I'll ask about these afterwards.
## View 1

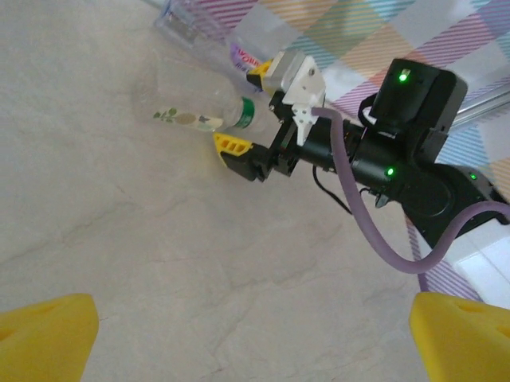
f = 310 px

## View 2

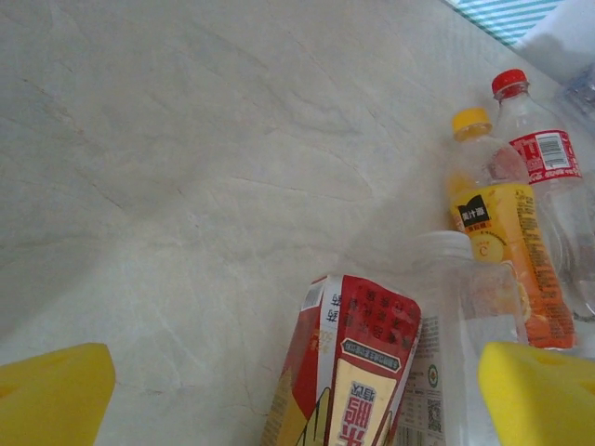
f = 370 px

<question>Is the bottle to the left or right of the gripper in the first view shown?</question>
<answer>left</answer>
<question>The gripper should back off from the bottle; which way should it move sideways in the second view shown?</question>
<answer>left</answer>
